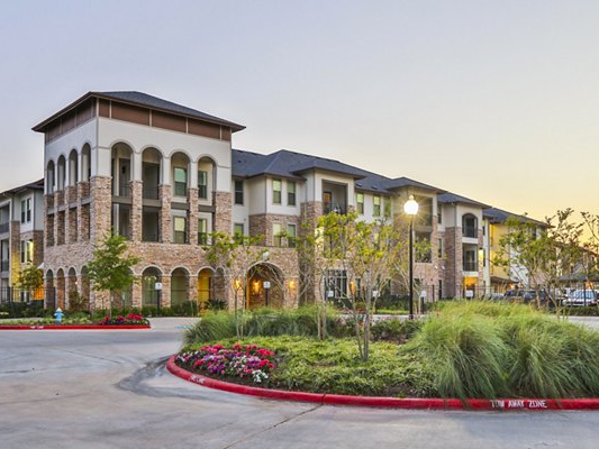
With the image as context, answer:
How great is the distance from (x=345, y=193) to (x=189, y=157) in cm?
1409

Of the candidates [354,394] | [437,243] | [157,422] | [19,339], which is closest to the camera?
[157,422]

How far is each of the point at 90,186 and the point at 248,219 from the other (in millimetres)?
12526

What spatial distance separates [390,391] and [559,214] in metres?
11.3

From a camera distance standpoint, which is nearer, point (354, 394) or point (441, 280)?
point (354, 394)

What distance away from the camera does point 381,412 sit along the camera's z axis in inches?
368

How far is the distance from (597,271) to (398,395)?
14657 mm

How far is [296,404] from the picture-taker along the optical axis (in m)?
9.92

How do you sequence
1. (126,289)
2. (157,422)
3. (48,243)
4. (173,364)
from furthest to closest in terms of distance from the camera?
(48,243)
(126,289)
(173,364)
(157,422)

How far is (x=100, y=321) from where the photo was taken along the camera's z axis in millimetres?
28006

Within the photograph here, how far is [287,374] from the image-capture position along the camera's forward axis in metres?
11.0

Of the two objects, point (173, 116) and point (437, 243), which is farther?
point (437, 243)

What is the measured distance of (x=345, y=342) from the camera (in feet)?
50.4

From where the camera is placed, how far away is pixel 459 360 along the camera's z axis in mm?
10157

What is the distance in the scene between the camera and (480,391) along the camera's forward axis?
9.79 meters

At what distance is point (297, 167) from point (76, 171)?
16.0m

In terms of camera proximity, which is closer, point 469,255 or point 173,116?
point 173,116

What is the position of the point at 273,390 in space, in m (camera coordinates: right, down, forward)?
(-0.44, 2.84, 10.66)

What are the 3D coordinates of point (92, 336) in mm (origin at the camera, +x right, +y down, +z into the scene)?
(-7671, 4148, 23014)

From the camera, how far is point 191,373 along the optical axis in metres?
12.7

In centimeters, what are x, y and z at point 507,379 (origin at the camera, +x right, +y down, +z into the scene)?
(336, 252, 1008)

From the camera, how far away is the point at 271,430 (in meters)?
8.08

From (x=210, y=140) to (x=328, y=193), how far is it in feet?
39.3
